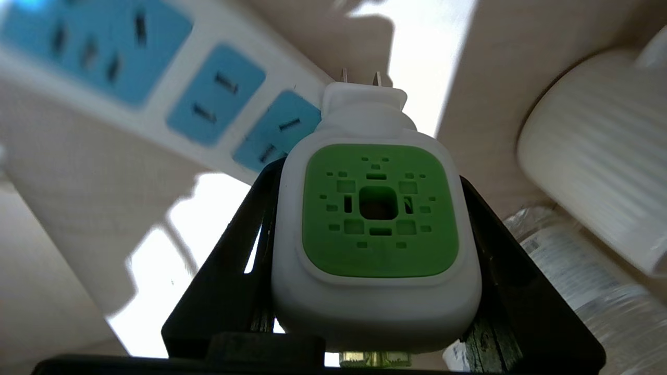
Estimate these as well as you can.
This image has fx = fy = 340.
| depth of the spot at (289, 69) (cm) | 13.2 |
| white ribbed mug position in the image | (594, 156) |
